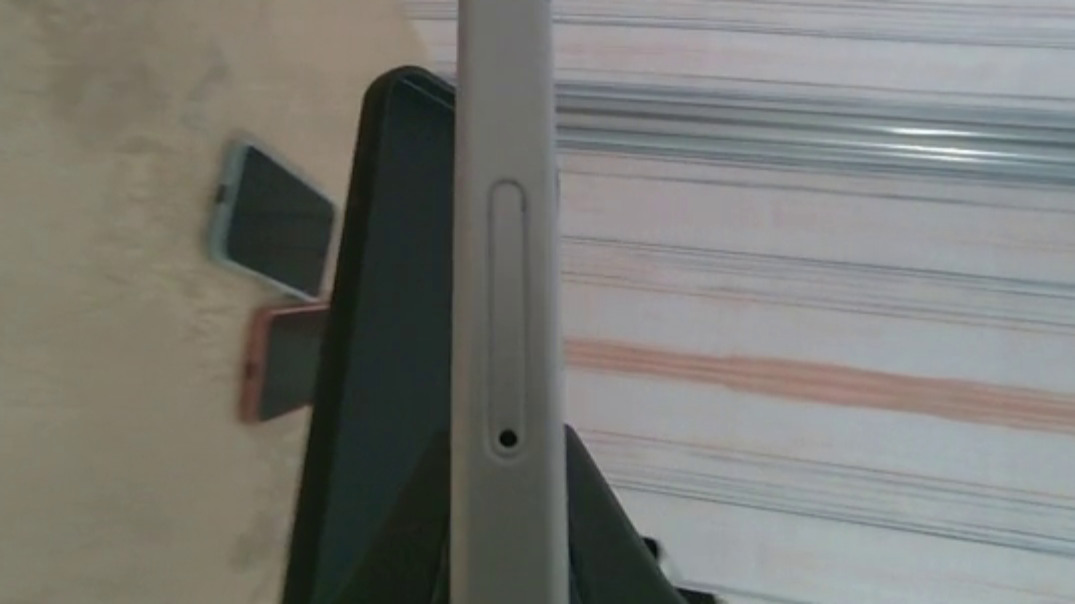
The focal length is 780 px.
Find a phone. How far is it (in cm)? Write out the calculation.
Location: (271, 217)
Endpoints: (259, 275), (289, 167)
Apparent span = sqrt((289 - 259)^2 + (275 - 167)^2) = 112 px
Actual span ≈ 7.3 cm
Depth = focal length * actual span / apparent span = 780 * 7.3 / 112 = 50.8 cm
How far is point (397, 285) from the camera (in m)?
0.193
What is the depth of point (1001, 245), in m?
0.753
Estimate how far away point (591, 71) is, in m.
0.791
